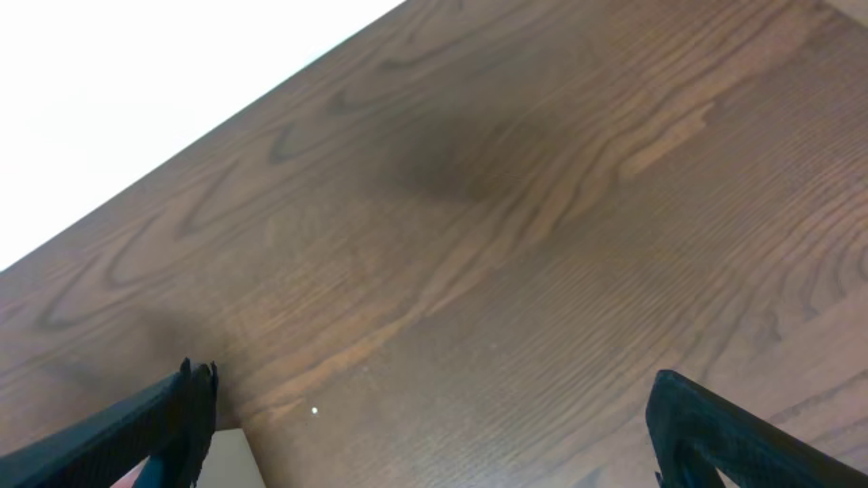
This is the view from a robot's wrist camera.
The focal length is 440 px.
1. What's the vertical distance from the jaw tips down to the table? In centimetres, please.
30.9
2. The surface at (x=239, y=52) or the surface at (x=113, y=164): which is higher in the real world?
surface at (x=239, y=52)
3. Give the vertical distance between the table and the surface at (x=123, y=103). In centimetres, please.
8.7
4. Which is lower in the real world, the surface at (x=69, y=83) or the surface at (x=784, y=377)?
surface at (x=784, y=377)
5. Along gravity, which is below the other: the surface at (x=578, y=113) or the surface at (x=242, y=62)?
surface at (x=578, y=113)
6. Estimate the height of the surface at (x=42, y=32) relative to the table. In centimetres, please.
17.7
